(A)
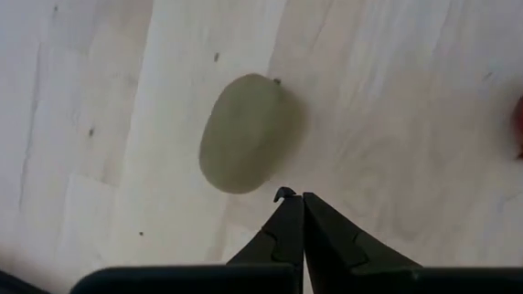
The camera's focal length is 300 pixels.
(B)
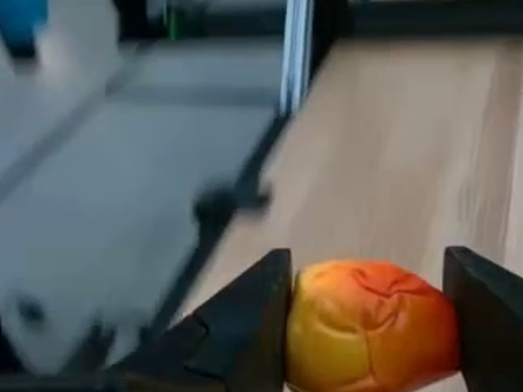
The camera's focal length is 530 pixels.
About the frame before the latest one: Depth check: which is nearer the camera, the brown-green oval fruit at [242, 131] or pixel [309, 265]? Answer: pixel [309, 265]
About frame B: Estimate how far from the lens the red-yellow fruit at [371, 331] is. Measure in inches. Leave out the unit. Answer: 3.5
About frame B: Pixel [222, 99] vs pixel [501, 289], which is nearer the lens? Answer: pixel [501, 289]
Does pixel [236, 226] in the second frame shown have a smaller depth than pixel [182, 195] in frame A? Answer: No
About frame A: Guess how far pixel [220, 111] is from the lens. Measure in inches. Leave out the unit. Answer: 6.2
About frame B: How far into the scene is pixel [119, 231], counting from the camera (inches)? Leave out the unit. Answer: 66.8
